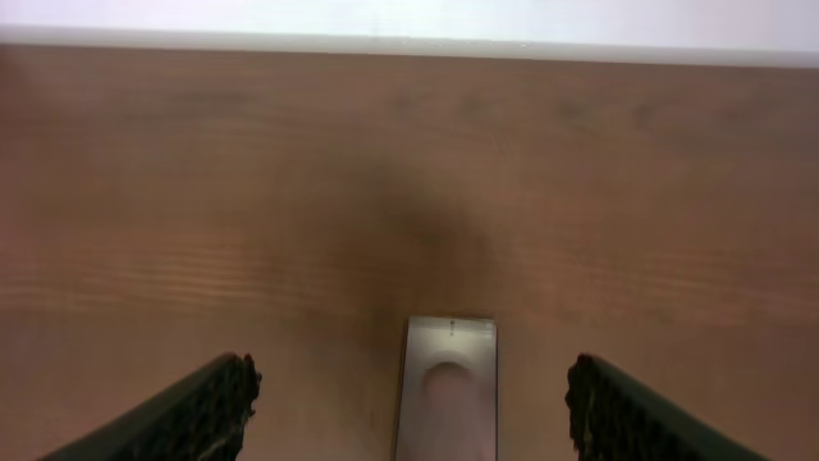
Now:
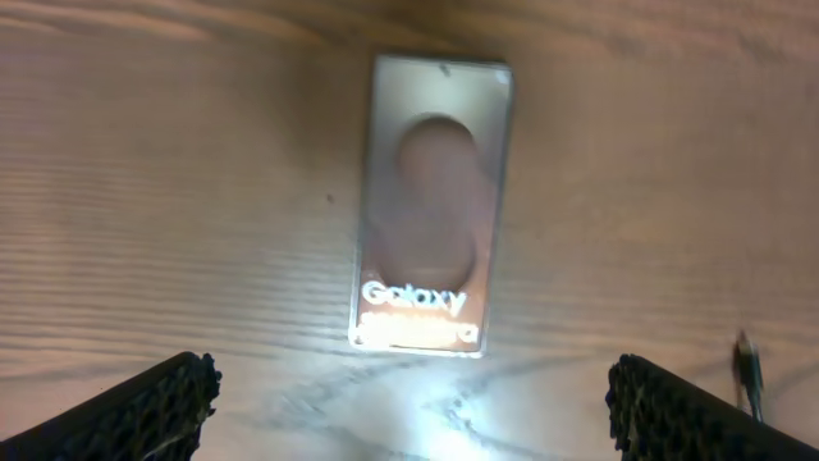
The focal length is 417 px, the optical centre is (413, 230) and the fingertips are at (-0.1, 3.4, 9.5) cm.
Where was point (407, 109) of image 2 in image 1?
[429, 355]
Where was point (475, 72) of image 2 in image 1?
[473, 335]
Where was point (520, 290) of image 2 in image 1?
out of view
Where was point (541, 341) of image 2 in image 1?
out of view
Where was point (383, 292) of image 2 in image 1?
out of view
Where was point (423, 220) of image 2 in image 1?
[441, 440]
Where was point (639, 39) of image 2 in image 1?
[577, 311]
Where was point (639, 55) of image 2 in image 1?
[577, 321]
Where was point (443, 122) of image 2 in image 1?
[452, 367]
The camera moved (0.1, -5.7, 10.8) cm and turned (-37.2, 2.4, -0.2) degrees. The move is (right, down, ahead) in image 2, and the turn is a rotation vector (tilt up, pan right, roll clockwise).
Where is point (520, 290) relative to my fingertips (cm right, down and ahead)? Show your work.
Match in image 1: out of view, so can't triangulate
Depth by eye ≈ 24.9 cm
Right of the camera = (x - centre x) * depth / focal length = (520 - 413) * 24.9 / 417 = 6.4 cm
Down from the camera = (y - centre y) * depth / focal length = (290 - 230) * 24.9 / 417 = 3.6 cm
Offset = (right, down, depth) - fingertips = (6.4, 3.6, 24.9) - (-0.1, 3.4, 9.5) = (6.5, 0.2, 15.4) cm
Would closing now pinch that exact spot? no
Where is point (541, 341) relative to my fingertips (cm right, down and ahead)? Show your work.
Match in image 1: out of view, so can't triangulate
Depth by eye ≈ 25.5 cm
Right of the camera = (x - centre x) * depth / focal length = (541 - 413) * 25.5 / 417 = 7.8 cm
Down from the camera = (y - centre y) * depth / focal length = (341 - 230) * 25.5 / 417 = 6.8 cm
Offset = (right, down, depth) - fingertips = (7.8, 6.8, 25.5) - (-0.1, 3.4, 9.5) = (7.9, 3.4, 16.0) cm
Would closing now pinch that exact spot? no
